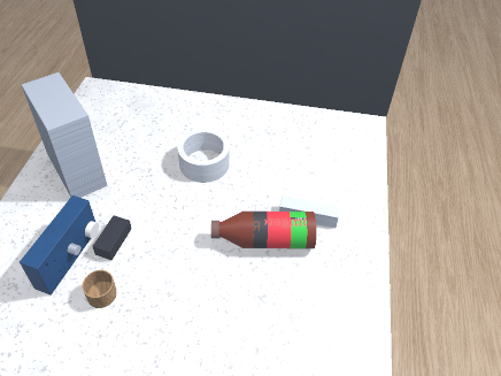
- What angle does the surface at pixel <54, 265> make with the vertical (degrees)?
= 1
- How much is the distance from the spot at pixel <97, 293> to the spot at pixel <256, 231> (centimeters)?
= 26.5
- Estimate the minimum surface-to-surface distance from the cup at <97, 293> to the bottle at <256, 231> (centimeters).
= 16.4
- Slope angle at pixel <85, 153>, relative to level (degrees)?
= 90
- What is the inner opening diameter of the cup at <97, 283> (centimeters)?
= 4.3
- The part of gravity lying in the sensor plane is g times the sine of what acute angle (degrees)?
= 40
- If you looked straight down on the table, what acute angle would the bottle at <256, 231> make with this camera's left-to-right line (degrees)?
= 1
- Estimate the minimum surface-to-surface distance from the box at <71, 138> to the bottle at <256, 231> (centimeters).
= 22.3
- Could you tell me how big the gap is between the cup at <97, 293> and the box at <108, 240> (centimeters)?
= 3.7
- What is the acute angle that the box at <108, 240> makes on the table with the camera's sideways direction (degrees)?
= 71
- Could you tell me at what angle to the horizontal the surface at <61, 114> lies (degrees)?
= 0
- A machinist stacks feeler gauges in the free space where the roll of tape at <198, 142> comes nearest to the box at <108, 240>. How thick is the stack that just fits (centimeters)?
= 14.6
